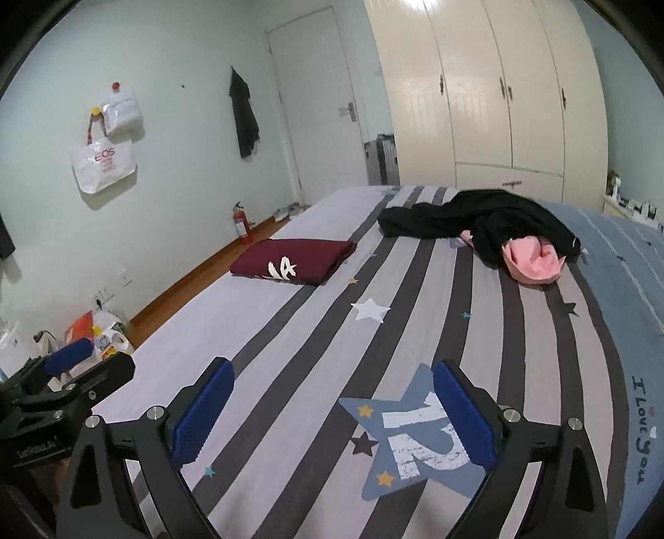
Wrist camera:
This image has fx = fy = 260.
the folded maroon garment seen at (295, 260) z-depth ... 23.3 in
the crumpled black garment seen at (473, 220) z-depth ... 21.9 in
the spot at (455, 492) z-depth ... 6.8 in
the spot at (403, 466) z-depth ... 8.5 in
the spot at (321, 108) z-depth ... 77.6 in
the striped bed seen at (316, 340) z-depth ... 15.9 in
